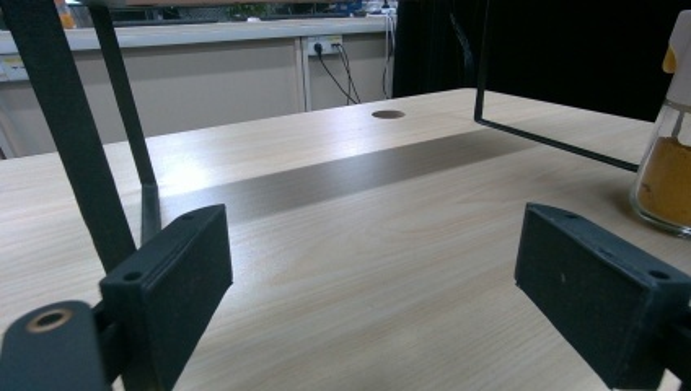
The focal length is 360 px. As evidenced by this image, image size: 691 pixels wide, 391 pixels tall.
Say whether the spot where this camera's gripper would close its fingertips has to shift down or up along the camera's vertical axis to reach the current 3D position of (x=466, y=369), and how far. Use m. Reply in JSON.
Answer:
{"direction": "down", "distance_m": 0.073}

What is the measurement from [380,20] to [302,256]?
1488 mm

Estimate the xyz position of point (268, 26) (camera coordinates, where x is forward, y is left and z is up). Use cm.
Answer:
(133.5, 29.3, 64.2)

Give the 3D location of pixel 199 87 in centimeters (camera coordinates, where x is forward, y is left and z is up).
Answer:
(128.3, 53.0, 39.8)

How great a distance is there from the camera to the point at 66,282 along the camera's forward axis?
0.763 feet

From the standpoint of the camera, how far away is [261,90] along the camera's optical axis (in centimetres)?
139.2

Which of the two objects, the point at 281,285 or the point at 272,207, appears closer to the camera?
the point at 281,285

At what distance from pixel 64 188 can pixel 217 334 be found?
28.7 cm

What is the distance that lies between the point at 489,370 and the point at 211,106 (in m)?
1.365

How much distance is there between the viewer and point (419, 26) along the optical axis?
4.245 ft

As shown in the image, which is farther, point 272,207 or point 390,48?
point 390,48

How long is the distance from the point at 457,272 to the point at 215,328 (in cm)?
14.9

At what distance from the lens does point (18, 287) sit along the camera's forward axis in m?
0.231

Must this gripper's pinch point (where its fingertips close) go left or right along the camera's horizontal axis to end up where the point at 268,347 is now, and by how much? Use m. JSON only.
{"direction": "left", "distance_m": 0.049}

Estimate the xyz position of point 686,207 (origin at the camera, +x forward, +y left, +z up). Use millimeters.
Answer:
(239, -232, -8)

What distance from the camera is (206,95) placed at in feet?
4.281

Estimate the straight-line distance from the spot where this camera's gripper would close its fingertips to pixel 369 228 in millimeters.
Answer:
166

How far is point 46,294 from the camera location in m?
0.223

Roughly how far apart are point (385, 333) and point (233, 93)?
132.7 centimetres

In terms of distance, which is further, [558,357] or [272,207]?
[272,207]

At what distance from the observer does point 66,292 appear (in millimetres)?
224

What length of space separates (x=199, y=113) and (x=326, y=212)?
3.909 feet

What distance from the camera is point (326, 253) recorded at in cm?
25.2

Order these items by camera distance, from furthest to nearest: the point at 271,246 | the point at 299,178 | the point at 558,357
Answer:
1. the point at 299,178
2. the point at 271,246
3. the point at 558,357

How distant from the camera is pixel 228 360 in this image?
0.174m

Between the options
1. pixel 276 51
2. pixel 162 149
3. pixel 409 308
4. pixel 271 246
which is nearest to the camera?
pixel 409 308

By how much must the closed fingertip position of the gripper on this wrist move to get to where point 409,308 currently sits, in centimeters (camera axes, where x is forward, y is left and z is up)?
(8.8, -2.7, -5.6)
